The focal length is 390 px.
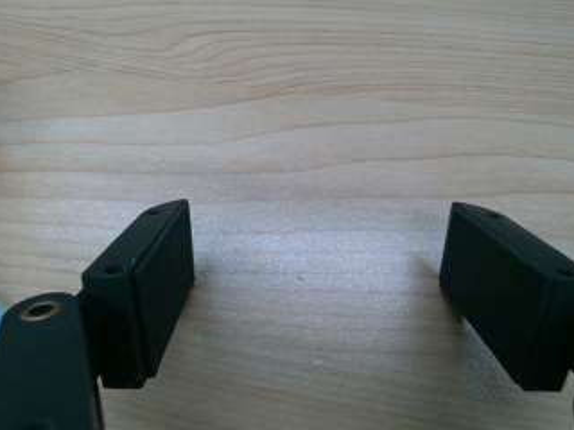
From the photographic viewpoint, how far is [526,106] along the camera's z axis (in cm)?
13.3

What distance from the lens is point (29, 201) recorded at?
0.114 meters

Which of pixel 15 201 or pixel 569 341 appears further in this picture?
pixel 15 201

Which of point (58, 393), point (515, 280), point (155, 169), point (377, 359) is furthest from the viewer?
point (155, 169)

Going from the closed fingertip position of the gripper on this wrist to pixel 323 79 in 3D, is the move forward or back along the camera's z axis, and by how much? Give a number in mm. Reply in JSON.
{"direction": "forward", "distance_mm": 26}

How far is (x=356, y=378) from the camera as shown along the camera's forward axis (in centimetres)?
9.2

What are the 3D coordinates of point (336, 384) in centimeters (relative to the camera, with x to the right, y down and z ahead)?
(1.2, 4.0, 9.1)

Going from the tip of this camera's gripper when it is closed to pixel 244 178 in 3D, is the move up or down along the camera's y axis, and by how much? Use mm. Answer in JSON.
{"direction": "up", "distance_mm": 20}

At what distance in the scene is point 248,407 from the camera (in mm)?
89

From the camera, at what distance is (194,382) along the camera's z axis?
0.091 m

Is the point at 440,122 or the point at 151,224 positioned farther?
the point at 440,122

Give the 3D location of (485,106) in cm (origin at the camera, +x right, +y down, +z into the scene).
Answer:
(6.8, -3.7, 13.3)

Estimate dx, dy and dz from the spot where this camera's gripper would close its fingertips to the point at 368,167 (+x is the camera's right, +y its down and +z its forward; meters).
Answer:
(0.017, -0.023, 0.008)

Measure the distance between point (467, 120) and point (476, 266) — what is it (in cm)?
6.9

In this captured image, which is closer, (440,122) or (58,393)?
(58,393)

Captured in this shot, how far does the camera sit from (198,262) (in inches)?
4.15

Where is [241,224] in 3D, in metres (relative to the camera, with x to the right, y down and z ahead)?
(-0.013, 0.003, 0.111)

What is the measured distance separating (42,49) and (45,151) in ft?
0.166

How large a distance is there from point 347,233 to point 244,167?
3.7cm

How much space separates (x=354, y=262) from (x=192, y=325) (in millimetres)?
45

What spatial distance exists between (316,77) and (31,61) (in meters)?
0.105

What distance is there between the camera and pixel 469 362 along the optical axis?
0.094 m

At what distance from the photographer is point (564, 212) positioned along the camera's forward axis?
0.372 ft

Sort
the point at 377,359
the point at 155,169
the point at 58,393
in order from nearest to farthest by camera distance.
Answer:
the point at 58,393, the point at 377,359, the point at 155,169

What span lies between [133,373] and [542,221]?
113 mm

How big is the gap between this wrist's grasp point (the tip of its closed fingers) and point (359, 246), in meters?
0.012

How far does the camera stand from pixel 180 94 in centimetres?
13.5
